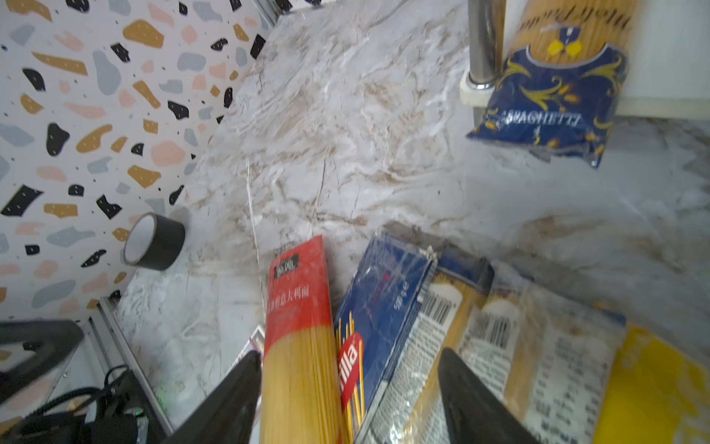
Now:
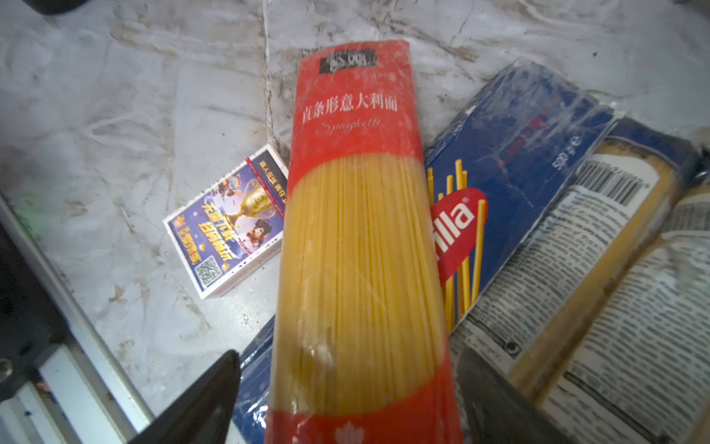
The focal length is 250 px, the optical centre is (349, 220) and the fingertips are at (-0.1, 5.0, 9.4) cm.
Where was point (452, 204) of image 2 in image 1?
[348, 346]
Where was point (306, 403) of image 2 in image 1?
out of view
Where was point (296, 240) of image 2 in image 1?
[264, 395]
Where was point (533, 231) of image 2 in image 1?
[397, 353]
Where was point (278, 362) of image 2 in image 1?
out of view
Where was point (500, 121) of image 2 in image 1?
[367, 280]
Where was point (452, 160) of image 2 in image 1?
[348, 312]
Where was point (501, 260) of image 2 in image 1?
[373, 383]
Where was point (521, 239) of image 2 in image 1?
[384, 364]
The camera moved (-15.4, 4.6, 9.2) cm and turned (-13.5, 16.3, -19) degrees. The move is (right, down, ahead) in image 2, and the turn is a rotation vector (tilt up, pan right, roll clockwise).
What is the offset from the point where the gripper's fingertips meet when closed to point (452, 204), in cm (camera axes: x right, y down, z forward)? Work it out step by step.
Match in image 1: (348, 346)
Lens distortion: small
Corrected for the turn = (348, 346) rotated by (13.5, -16.3, 19) degrees = (247, 266)
Parallax in x = 247 - 452 = -205 px
Pixels from centre = 247 - 349 = -102 px
Depth = (focal length * move right - pixels from centre * move ahead) / parallax = (250 * (-15.4) - (-102) * 9.2) / (-205) = (-3850 - (-938.4)) / (-205) = -2911.6 / (-205) = 14.2 cm
Right of the camera = (x - centre x) * depth / focal length = (452 - 349) * 14.2 / 250 = 5.9 cm
Down from the camera = (y - centre y) * depth / focal length = (204 - 220) * 14.2 / 250 = -0.9 cm
From the fingertips = (right, down, depth) - fingertips = (5.9, -0.9, 14.2) - (-0.1, 5.0, 9.4) = (6.0, -5.9, 4.8) cm
If I closed now, would that point be between the fingertips? no
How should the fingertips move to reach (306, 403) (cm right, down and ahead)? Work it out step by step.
Match in image 1: out of view, so can't triangulate
Estimated depth ~ 9.8 cm
Right of the camera ~ -1.7 cm
Down from the camera ~ 6.7 cm
From the fingertips = (right, down, depth) - fingertips = (-1.7, 6.7, 9.8) - (-0.1, 5.0, 9.4) = (-1.6, 1.7, 0.4) cm
If I closed now, would that point be between the fingertips? maybe
